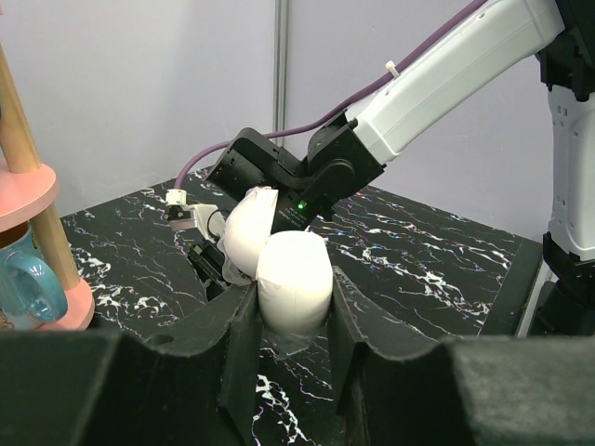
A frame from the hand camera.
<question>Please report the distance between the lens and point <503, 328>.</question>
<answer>About 0.497 meters.</answer>
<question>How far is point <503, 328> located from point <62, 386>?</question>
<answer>About 0.571 meters.</answer>
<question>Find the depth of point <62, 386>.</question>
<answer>About 0.031 meters.</answer>
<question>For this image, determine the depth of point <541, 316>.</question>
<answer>About 0.489 meters.</answer>
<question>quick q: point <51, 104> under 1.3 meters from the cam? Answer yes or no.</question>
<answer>Yes.</answer>
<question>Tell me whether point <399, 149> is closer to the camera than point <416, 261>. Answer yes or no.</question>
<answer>Yes.</answer>
